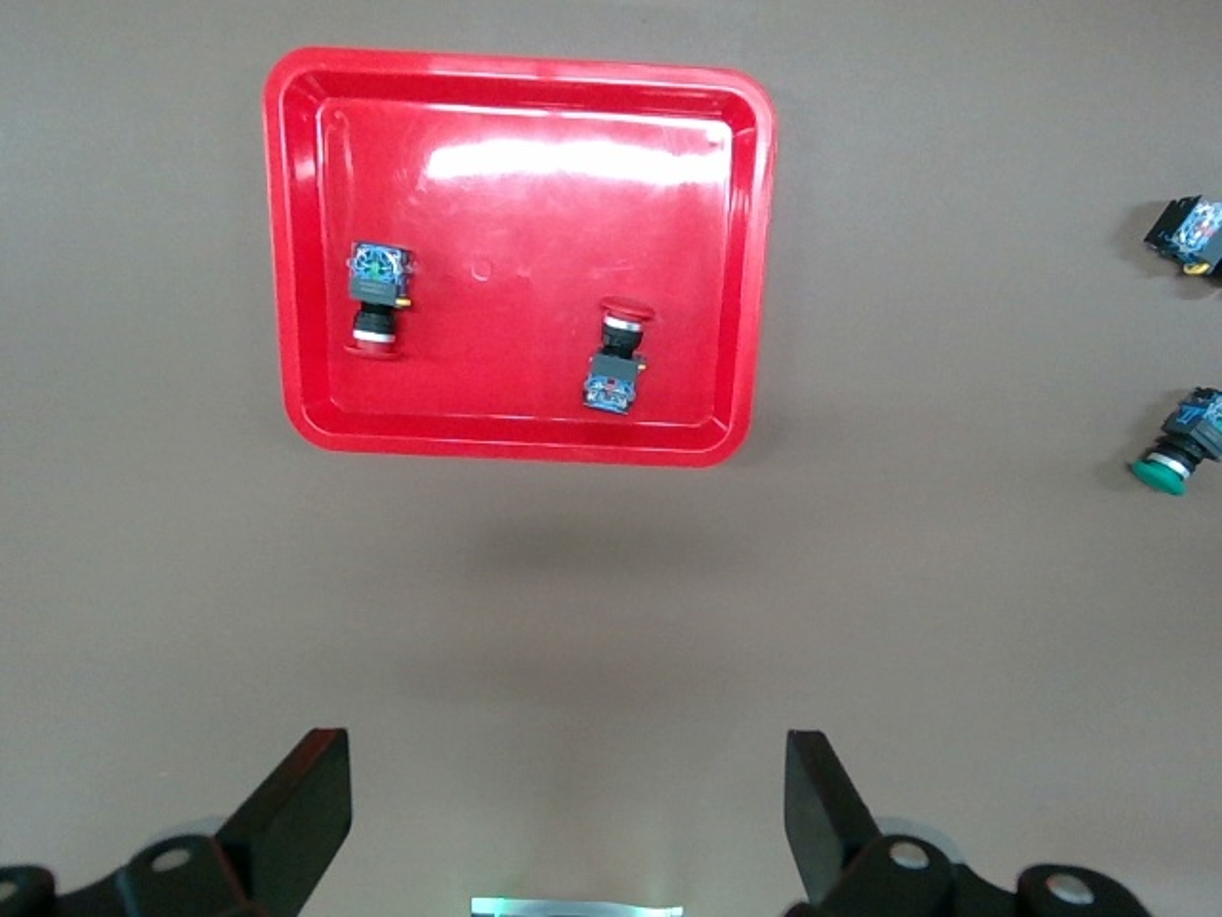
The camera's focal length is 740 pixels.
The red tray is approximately 335mm in width.
